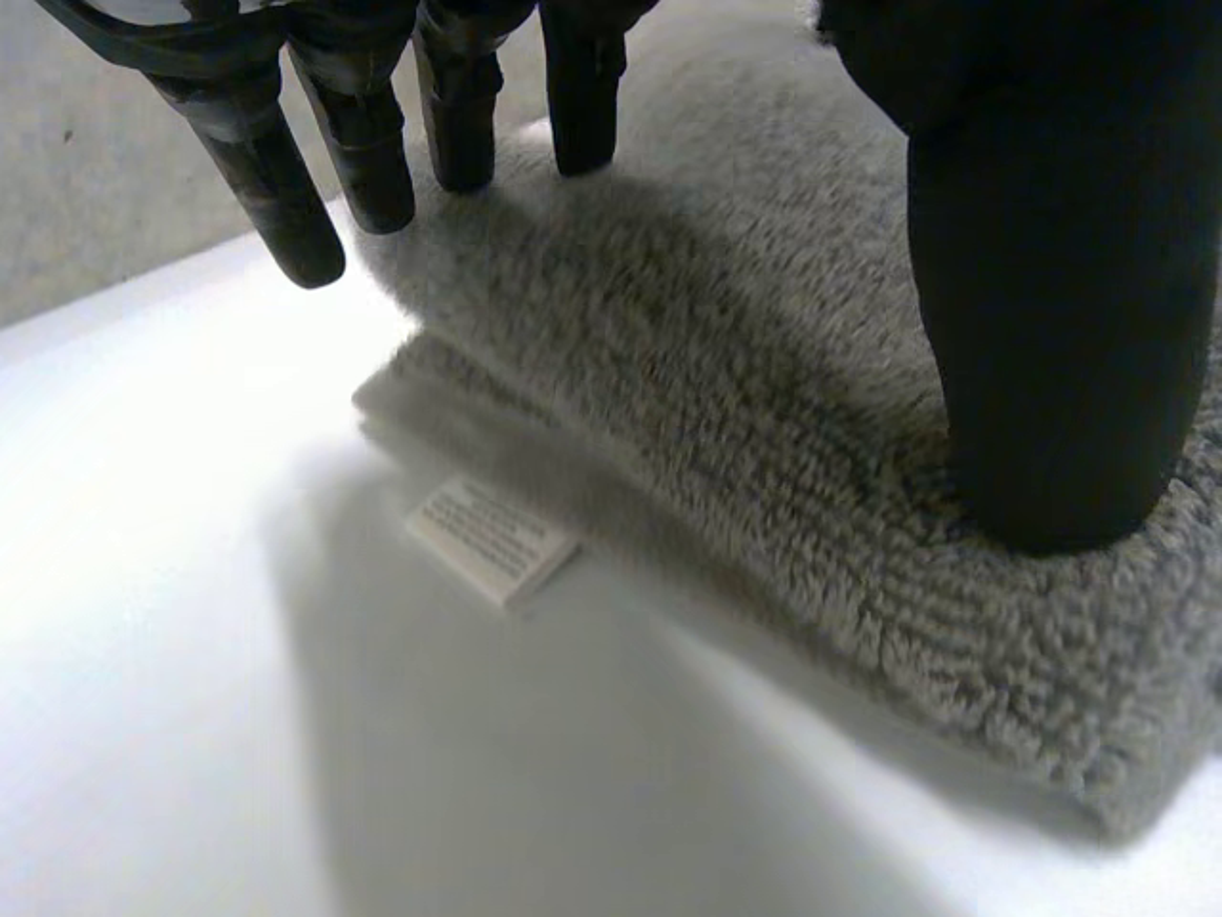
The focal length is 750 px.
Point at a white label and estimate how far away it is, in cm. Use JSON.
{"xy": [493, 539], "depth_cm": 36.0}
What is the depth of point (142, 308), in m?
0.529
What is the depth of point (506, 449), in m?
0.386
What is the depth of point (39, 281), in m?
0.536
